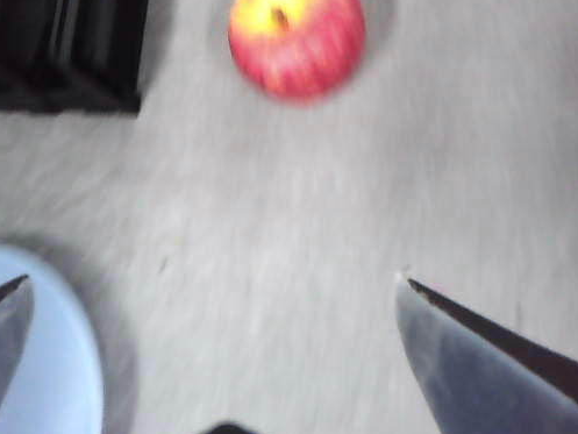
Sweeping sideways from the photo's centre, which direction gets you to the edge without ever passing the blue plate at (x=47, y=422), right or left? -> right
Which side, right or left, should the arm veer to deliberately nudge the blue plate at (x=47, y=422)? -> left
